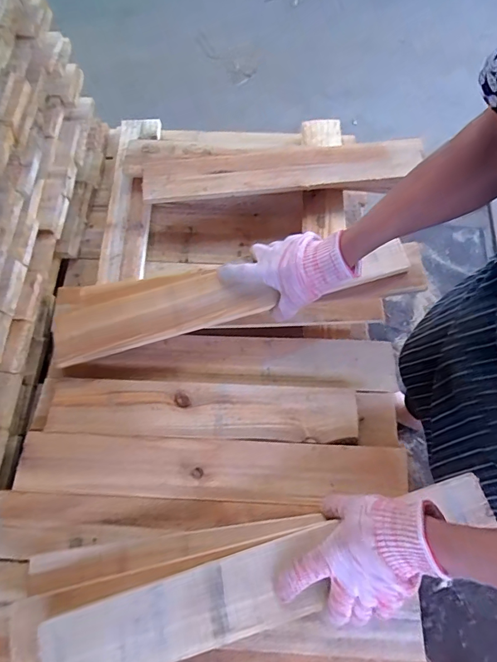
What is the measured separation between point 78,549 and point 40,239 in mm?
423

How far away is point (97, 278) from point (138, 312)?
15.7cm

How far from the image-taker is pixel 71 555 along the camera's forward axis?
53.3cm

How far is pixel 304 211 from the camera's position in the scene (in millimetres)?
722

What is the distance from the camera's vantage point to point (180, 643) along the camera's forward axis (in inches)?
18.81

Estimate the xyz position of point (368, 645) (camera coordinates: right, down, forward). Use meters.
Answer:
(0.132, 0.340, 0.505)

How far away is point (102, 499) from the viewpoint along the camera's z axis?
0.561 m

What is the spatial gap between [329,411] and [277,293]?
17.4cm

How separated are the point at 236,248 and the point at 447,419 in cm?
44.4

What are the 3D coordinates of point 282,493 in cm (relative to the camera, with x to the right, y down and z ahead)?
(4.3, 20.0, 55.5)

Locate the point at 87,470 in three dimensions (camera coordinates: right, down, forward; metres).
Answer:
(-0.207, 0.175, 0.573)

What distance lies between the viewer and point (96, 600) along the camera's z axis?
1.615ft

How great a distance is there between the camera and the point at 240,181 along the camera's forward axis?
0.670m

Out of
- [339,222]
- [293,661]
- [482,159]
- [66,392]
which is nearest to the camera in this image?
[482,159]

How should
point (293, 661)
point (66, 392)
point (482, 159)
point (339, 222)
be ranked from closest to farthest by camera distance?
point (482, 159)
point (293, 661)
point (66, 392)
point (339, 222)

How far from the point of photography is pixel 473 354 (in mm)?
601

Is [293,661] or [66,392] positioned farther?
[66,392]

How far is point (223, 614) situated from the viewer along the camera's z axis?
483 millimetres

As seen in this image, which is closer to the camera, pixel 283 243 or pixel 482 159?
pixel 482 159

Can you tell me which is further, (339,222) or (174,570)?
(339,222)

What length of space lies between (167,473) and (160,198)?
0.417 meters

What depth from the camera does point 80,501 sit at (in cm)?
56.1

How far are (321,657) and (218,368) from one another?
34.3 centimetres
